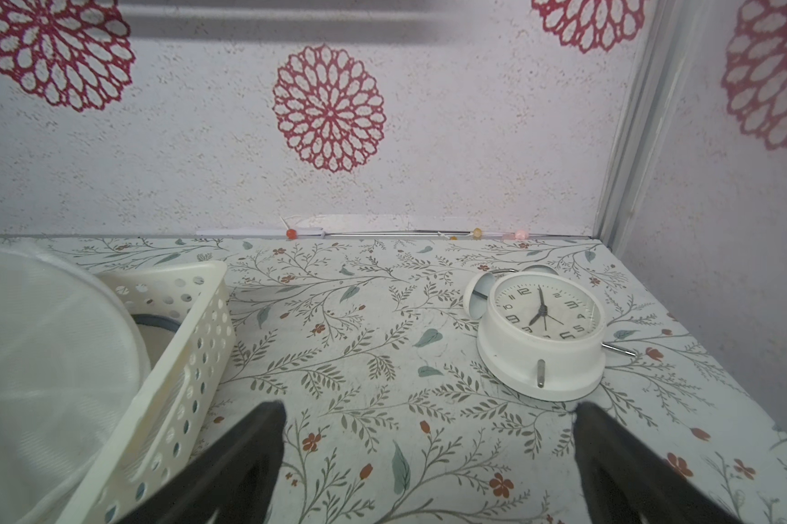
Which image direction, right or left, takes a centred tool toward the alarm clock?
=> right
Does the left half of the photo contain more or less of the alarm clock than the right half?
=> less
